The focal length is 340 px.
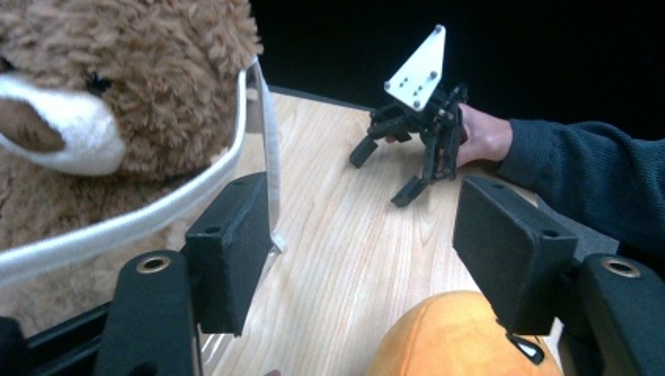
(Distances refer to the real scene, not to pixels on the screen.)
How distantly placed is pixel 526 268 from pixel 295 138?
16.99 inches

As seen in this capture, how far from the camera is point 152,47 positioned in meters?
0.155

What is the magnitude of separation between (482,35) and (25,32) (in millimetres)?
823

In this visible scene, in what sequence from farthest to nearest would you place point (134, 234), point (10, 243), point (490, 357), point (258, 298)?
point (258, 298)
point (10, 243)
point (490, 357)
point (134, 234)

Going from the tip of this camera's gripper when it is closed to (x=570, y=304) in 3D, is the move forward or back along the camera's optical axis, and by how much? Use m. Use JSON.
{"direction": "back", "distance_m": 0.045}

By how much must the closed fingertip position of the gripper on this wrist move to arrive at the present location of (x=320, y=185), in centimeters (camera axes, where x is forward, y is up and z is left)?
(30.2, 1.2, 2.4)

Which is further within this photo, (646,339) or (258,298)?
(258,298)

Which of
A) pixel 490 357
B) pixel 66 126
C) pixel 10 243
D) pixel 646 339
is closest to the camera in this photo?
pixel 646 339

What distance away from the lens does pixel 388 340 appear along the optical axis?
0.680 ft

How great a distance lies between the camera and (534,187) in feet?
1.365

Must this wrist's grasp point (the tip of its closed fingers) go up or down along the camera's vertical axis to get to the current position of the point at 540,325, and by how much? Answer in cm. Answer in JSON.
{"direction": "down", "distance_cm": 2.3}

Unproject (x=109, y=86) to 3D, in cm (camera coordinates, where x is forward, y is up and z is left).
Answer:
(15.1, 4.6, 10.0)

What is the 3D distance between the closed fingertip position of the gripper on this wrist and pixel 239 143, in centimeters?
6.3

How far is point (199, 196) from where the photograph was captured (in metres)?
0.113

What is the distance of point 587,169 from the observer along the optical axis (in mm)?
381

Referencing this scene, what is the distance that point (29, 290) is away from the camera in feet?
0.663

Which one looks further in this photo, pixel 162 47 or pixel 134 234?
pixel 162 47

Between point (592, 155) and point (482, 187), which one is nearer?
point (482, 187)

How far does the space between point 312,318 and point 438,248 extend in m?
0.151

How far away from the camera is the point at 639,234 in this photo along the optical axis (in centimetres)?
37.5

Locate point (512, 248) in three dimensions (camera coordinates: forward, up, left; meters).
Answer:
(0.078, -0.014, -0.041)

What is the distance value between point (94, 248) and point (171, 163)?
0.099 meters

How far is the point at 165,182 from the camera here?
199 mm

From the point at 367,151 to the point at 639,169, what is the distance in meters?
0.295

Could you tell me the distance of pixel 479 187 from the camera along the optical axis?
9.4cm

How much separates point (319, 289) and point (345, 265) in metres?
0.037

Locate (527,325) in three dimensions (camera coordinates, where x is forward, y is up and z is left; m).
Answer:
(0.077, -0.031, -0.044)
